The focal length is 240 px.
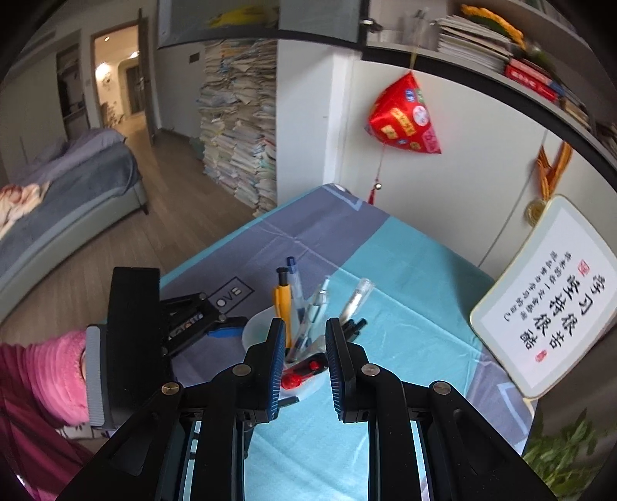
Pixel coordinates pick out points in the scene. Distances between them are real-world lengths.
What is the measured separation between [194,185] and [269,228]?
139.8 centimetres

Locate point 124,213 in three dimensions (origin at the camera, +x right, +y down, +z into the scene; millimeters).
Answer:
(-1121, -305, 1127)

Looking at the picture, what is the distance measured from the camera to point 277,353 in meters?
0.089

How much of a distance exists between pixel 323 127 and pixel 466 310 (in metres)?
0.588

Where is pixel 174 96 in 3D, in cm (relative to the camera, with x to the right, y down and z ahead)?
(-159.3, -201.1, 200.6)

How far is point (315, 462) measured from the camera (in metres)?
0.174

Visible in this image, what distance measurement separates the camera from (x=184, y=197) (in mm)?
1382

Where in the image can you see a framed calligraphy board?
(547, 328)

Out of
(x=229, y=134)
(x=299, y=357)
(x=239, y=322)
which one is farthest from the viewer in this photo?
(x=229, y=134)

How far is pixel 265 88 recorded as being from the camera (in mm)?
751

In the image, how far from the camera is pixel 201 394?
0.064 metres

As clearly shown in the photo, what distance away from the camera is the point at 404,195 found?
60.4 cm

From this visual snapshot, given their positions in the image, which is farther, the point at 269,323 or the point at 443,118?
the point at 443,118

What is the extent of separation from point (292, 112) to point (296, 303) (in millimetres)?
686

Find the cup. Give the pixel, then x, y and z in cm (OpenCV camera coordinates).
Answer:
(254, 331), at (-4.3, 5.6, 18.6)

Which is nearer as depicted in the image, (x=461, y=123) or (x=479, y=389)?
(x=479, y=389)

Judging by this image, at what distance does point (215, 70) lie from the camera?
88.5 cm

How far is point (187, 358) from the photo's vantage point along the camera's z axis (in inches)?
9.37

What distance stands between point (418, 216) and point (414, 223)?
0.029 metres
